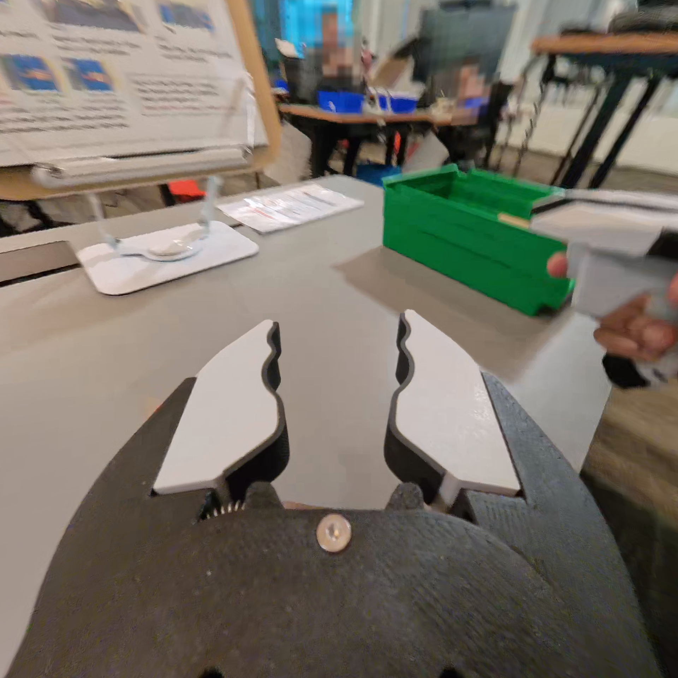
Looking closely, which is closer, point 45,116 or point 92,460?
point 92,460

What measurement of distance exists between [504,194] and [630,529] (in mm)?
493

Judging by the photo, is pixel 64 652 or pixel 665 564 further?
pixel 665 564

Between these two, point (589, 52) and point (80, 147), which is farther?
point (589, 52)

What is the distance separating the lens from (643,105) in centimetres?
170.6

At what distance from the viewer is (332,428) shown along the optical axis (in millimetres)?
238

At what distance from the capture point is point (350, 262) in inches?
18.07

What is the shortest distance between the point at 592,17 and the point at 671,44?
5716mm

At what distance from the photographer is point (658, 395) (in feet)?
3.99

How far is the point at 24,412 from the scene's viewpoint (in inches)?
9.14

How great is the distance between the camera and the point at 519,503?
0.06m

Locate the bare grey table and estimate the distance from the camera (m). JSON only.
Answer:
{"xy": [311, 286], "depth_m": 0.400}

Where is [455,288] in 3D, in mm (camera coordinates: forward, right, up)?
(415, 170, 74)

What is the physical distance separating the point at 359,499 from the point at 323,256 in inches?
14.42

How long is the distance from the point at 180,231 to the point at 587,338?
0.63 meters

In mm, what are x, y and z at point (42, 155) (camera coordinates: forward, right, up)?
(254, -265, 164)

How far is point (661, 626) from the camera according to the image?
0.20 m

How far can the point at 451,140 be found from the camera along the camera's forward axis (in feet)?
9.71
